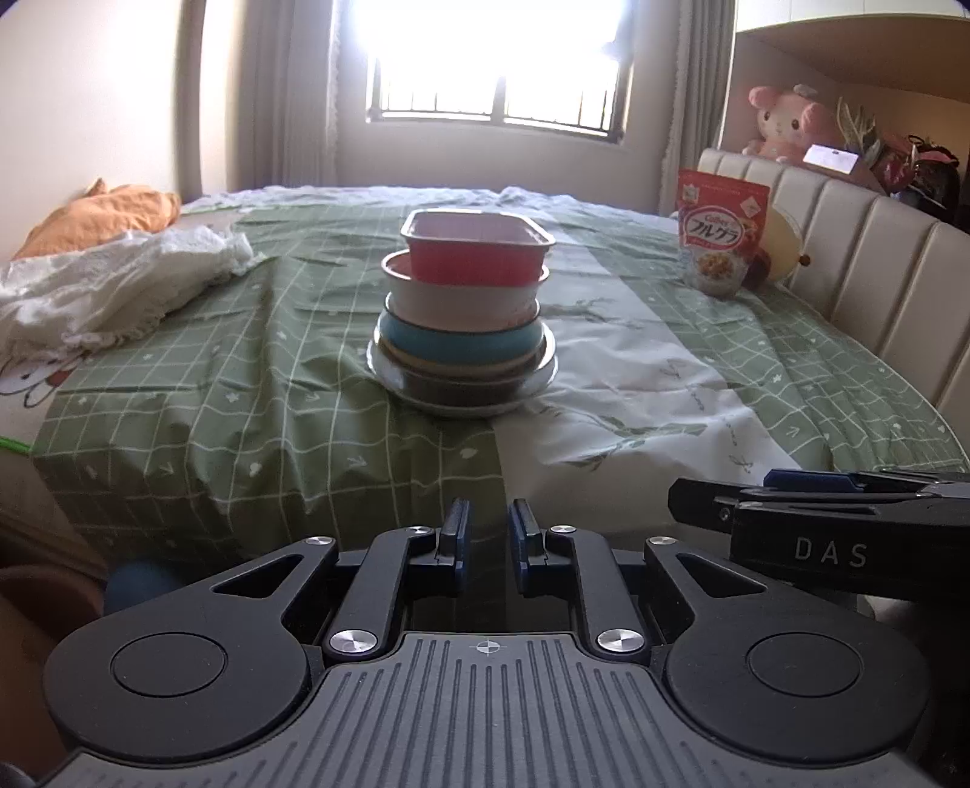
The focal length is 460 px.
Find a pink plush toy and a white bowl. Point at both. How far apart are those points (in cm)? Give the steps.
Pink plush toy: pixel (793, 121), depth ~ 112.4 cm
White bowl: pixel (446, 307), depth ~ 35.1 cm
Offset across the image ~ 147.9 cm
Depth offset = 112.4 - 35.1 = 77.3 cm
Distance = sqrt(offset across the image**2 + depth offset**2) = sqrt(147.9**2 + 77.3**2) = 166.9 cm
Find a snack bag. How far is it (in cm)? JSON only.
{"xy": [722, 214], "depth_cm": 77.8}
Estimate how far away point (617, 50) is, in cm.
188.3
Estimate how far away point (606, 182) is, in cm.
225.6
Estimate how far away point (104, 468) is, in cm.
30.7
